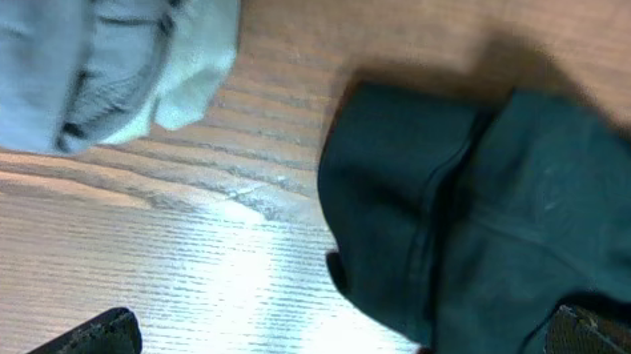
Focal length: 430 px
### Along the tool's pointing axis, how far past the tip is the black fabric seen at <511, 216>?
11.1 cm

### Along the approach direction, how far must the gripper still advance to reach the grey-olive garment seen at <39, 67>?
8.8 cm

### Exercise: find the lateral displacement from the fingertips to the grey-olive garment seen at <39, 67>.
left: 11.2 cm

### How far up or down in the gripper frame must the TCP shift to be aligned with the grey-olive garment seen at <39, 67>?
up: 3.9 cm

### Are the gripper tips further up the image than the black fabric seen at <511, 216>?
no

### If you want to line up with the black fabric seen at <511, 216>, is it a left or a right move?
right

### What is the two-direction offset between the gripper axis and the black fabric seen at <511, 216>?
right: 8.2 cm, down: 3.9 cm

